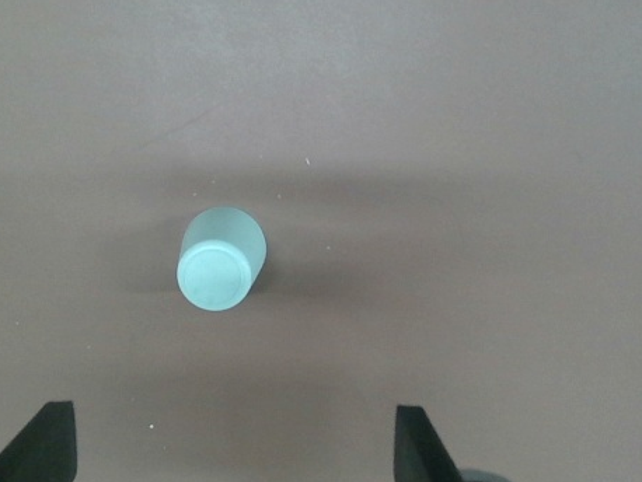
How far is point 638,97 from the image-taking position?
478 millimetres

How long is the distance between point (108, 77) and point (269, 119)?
0.460ft

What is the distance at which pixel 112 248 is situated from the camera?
477 mm

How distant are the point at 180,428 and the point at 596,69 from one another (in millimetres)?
498

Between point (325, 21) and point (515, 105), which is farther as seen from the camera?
point (515, 105)

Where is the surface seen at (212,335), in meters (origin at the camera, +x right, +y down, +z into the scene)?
(-0.102, 0.088, 0.505)

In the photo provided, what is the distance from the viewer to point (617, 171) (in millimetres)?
494

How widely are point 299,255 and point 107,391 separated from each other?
229 millimetres

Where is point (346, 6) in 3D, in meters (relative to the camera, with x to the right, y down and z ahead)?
(0.021, -0.192, 0.439)

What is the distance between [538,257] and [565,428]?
18.2cm

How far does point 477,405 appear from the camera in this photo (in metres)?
0.55

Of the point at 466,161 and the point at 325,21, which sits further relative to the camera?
the point at 466,161

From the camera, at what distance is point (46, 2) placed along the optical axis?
0.42m

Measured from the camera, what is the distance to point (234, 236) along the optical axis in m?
0.42

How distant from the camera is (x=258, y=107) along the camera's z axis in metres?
0.46

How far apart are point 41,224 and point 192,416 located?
9.12 inches

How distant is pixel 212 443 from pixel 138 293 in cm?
17.0

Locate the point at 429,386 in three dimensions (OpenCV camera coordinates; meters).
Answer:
(0.103, 0.139, 0.536)

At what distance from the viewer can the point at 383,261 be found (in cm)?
49.9

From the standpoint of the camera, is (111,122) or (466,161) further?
(466,161)

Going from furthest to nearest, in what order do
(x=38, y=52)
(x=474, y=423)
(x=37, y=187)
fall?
(x=474, y=423), (x=37, y=187), (x=38, y=52)

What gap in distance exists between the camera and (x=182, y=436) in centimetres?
53.1

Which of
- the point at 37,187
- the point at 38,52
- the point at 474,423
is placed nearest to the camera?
the point at 38,52
